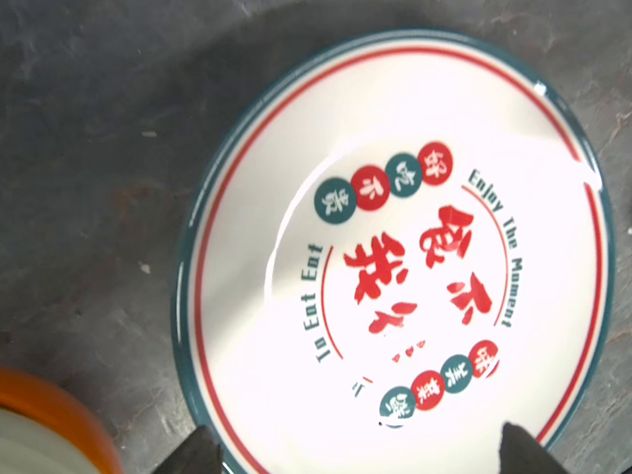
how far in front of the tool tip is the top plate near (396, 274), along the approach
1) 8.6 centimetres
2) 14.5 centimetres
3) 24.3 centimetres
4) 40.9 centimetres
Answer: 1) 8.6 centimetres
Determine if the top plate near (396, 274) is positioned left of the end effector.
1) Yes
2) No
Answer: 2) No
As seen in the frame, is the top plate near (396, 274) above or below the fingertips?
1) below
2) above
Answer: 2) above
